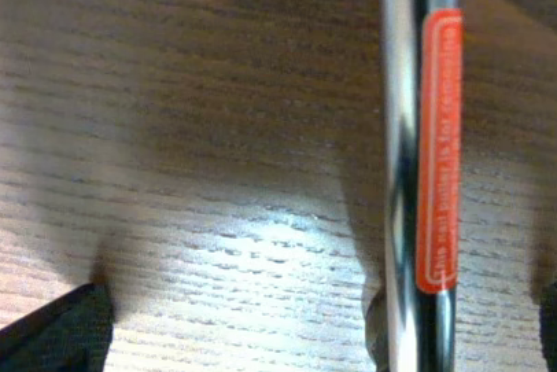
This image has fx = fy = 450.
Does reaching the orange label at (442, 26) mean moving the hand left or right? Right
